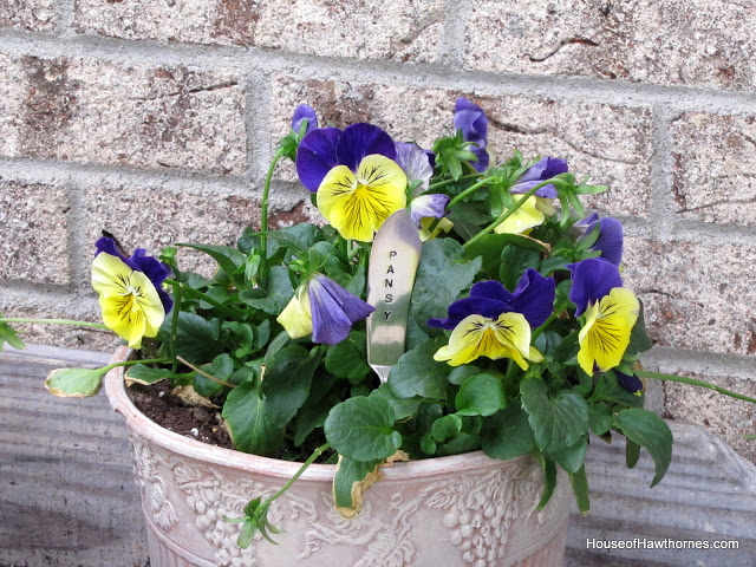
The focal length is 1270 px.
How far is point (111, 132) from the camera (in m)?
0.747
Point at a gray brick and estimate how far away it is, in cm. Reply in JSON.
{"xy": [509, 126], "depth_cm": 71.6}
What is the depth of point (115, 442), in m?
0.781
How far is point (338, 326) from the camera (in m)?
0.515
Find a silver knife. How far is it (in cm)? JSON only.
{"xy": [391, 289], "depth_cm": 53.5}
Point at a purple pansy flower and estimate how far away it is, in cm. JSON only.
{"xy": [504, 301], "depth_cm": 50.5}
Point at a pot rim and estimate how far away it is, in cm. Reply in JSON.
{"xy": [266, 462], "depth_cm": 51.4}
